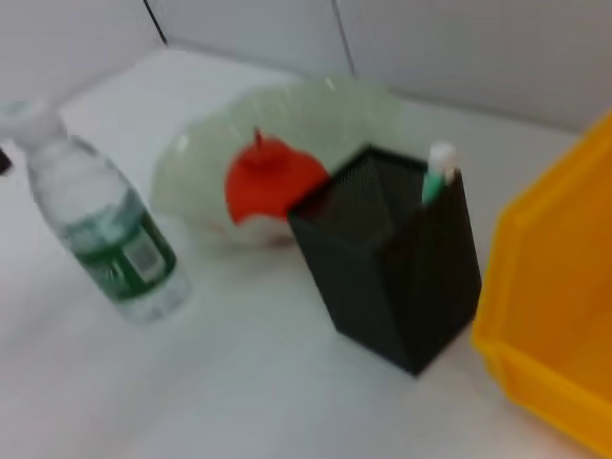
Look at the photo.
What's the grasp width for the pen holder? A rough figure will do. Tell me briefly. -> Around 97 mm across.
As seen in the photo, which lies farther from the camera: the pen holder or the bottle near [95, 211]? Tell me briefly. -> Looks like the bottle.
